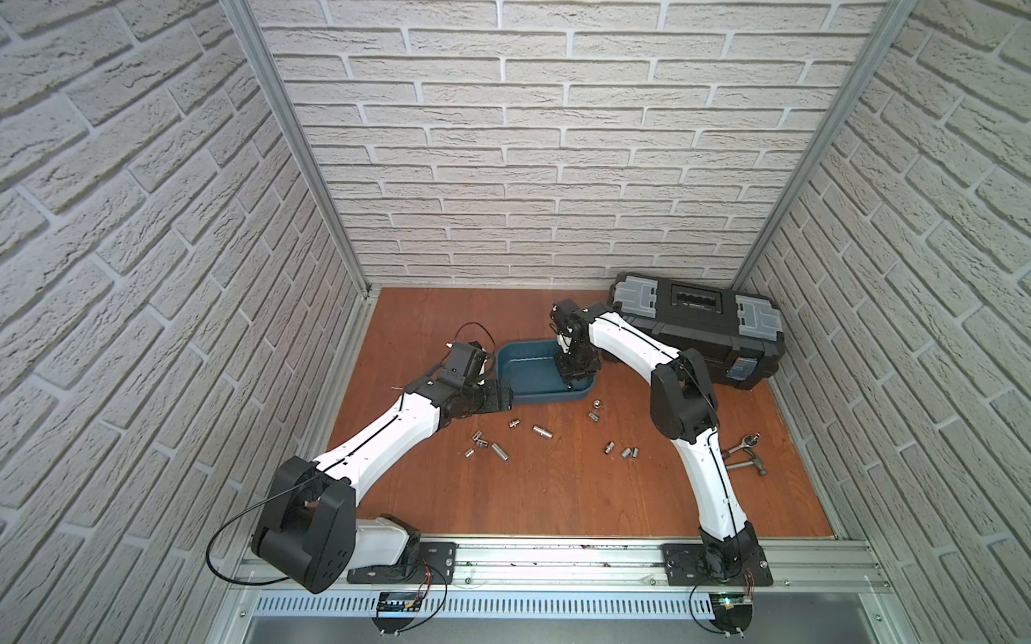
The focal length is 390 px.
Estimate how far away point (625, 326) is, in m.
0.717
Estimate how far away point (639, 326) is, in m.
0.923
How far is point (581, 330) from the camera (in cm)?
77.2
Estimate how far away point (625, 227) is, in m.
1.099
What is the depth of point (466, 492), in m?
0.844
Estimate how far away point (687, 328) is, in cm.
91.9
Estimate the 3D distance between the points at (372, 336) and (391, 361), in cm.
11.0
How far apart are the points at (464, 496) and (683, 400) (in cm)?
51.4
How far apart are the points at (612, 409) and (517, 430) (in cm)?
24.3
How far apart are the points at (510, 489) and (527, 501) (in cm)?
4.4
